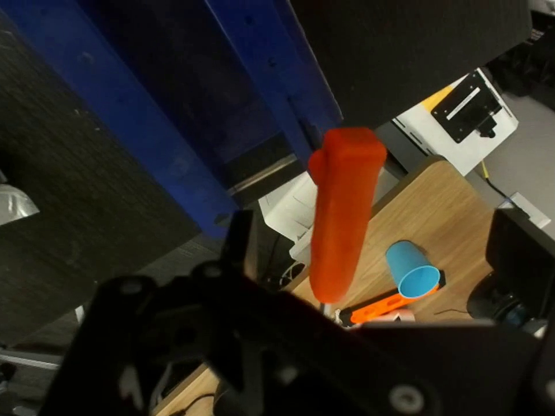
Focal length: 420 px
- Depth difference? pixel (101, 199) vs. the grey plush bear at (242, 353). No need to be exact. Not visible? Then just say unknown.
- unknown
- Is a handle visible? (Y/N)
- Y.
